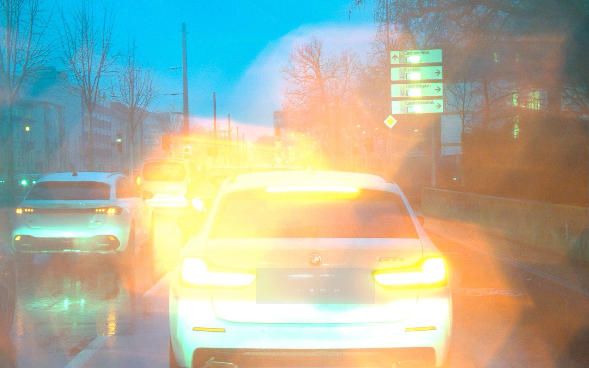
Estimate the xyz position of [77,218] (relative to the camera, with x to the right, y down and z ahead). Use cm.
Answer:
(-319, 57, 1561)

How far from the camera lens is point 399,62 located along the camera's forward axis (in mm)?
35887

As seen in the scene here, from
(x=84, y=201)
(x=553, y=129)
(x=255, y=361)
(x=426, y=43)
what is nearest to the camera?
(x=255, y=361)

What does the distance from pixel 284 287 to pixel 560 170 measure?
1822cm

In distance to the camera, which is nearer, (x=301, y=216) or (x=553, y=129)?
(x=301, y=216)

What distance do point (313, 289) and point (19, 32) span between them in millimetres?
19484

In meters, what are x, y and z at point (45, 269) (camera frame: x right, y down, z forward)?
(-3.65, 1.32, 15.54)

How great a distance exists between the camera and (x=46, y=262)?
15.5 meters

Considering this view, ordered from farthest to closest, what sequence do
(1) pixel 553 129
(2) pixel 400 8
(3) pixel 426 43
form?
(3) pixel 426 43
(2) pixel 400 8
(1) pixel 553 129

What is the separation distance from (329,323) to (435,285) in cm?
66

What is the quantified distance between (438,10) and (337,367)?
25241 mm

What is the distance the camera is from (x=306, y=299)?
613cm

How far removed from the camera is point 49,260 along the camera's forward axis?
1564cm

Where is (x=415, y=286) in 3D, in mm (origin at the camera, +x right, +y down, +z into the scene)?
(720, 622, 6180)

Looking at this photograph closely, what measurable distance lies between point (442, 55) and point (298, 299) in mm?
30377

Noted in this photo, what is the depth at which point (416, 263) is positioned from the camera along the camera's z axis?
6.18m

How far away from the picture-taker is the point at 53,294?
1556cm

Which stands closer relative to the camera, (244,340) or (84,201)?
(244,340)

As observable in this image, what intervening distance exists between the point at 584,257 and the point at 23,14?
1411 cm

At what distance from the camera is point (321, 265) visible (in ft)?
20.1

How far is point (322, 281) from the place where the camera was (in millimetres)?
6149

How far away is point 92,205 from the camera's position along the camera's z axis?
1569 cm

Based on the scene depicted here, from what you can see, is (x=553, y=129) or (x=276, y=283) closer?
(x=276, y=283)
